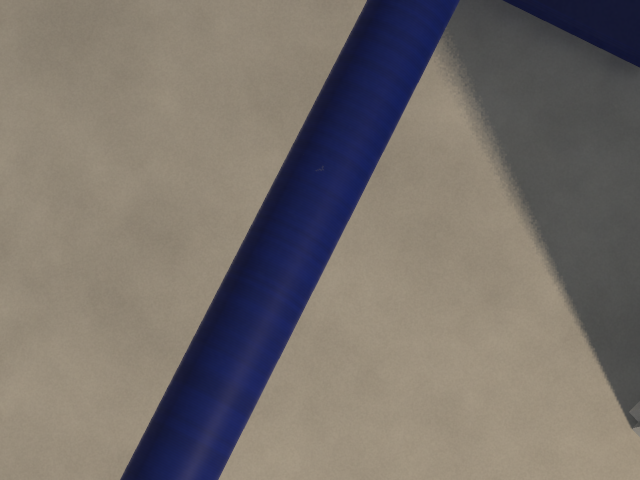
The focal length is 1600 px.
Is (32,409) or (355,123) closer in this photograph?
(355,123)

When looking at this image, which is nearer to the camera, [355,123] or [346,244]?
[355,123]

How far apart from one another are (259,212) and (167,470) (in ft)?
0.224

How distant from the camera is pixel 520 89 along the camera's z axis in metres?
0.593

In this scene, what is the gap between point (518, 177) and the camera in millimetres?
587

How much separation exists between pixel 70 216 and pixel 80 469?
90mm

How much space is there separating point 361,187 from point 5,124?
0.220m

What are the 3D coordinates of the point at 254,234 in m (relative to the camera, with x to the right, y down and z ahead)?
(-0.016, -0.001, 0.397)

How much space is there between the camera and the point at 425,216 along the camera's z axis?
22.96 inches

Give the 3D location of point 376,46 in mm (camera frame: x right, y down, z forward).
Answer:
(14, -49, 402)

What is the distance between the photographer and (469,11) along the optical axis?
59.7cm

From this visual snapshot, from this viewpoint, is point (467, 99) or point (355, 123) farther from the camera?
point (467, 99)

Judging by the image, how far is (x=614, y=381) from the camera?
576 mm

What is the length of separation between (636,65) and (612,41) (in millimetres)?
15

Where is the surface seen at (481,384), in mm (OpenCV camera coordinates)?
(58, 52, 574)

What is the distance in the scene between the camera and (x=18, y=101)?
583 mm

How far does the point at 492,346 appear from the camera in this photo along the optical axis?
1.890ft

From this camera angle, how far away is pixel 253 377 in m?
0.389

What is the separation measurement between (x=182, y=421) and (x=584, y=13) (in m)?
0.272

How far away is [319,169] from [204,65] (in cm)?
20.3

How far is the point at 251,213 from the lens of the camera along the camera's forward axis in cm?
58.0
